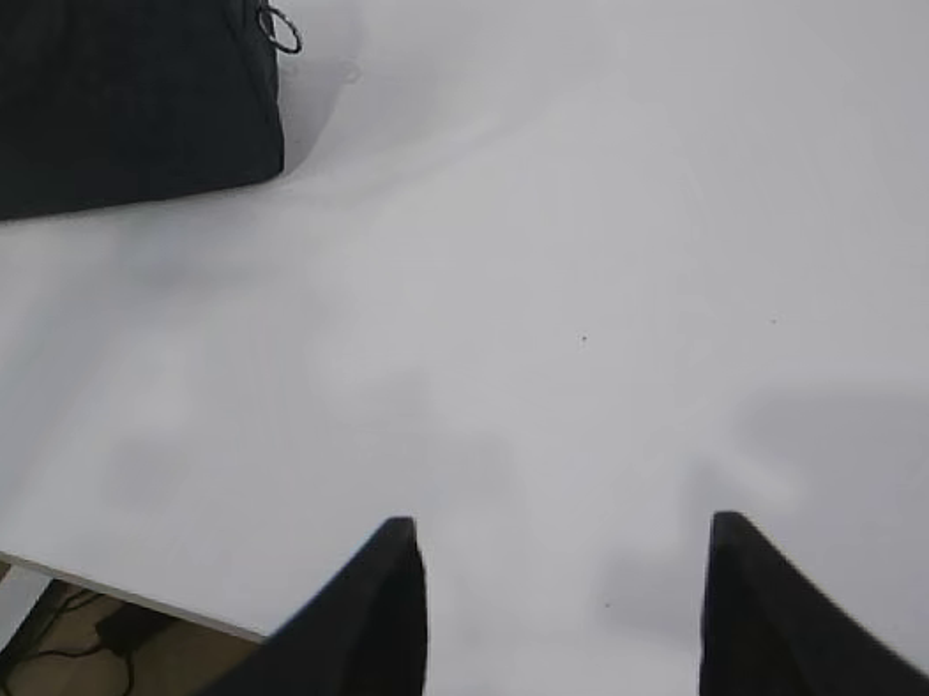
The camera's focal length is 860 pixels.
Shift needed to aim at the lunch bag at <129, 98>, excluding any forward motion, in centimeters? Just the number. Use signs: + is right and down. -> -20.5, -2.6
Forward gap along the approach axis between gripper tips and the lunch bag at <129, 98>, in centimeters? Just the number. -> 36.0
